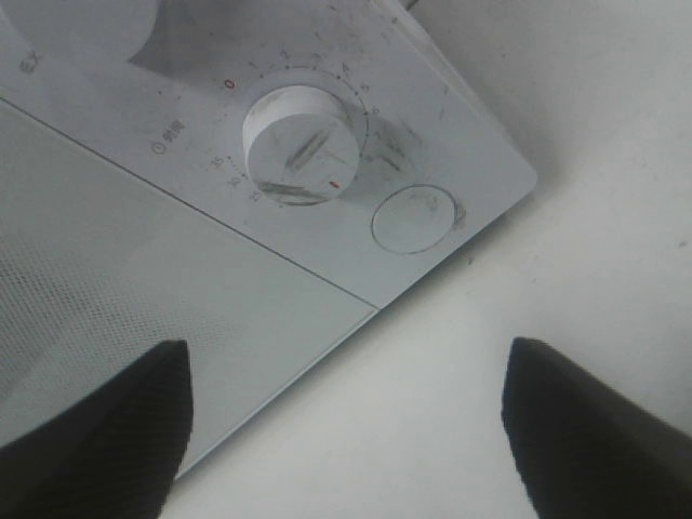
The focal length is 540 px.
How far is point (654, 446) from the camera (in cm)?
7.6
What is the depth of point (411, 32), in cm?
17.7
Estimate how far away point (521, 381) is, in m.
0.110
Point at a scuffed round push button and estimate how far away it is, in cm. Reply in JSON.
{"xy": [416, 220], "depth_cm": 21.7}
